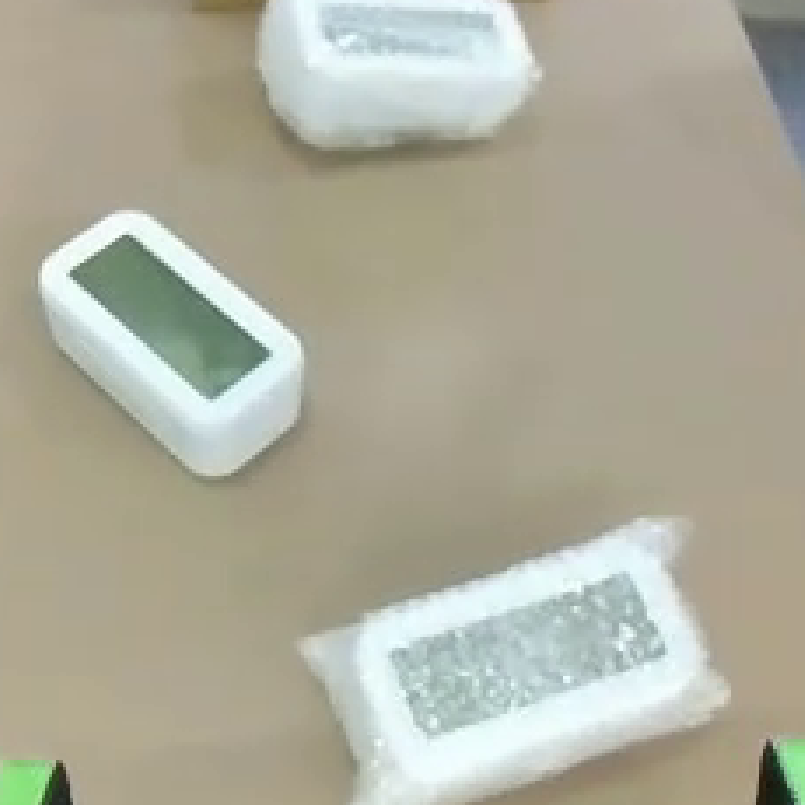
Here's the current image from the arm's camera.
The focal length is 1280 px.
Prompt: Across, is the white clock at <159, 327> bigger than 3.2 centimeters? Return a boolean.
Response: True

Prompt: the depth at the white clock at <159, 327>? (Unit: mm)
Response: Somewhere near 595 millimeters.

